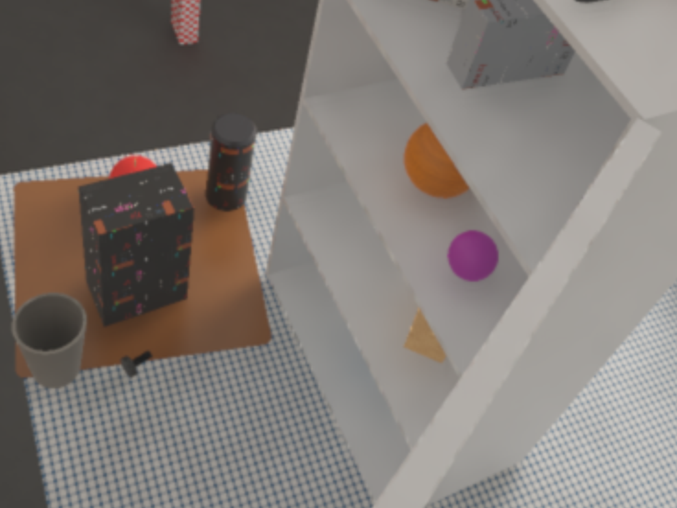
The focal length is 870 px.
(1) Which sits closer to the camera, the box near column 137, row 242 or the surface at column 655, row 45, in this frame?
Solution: The surface at column 655, row 45
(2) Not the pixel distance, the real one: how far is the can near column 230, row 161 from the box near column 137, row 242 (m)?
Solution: Around 0.184 meters
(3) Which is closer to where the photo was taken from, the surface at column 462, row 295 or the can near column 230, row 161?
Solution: The surface at column 462, row 295
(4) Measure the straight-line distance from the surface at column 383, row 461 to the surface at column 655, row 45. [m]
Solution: Around 0.619 meters
